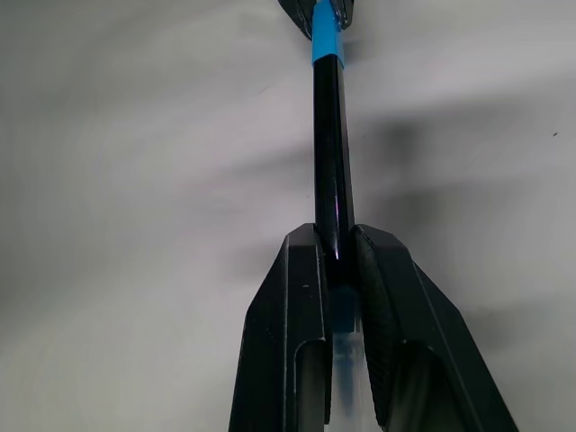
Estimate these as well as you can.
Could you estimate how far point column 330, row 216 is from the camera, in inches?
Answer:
3.7 inches
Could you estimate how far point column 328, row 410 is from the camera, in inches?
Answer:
2.7 inches
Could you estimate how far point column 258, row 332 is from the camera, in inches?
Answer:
2.4 inches
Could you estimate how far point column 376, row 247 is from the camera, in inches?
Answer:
3.0 inches
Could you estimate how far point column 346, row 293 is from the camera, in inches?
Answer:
3.4 inches
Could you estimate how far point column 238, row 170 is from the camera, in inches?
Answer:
7.3 inches
